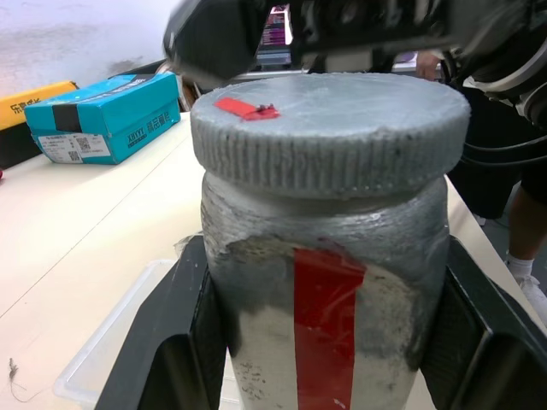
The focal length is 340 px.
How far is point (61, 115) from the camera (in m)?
0.562
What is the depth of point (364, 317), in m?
0.060
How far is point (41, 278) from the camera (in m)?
0.342
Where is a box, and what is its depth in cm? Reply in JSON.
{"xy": [99, 123], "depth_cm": 54.9}
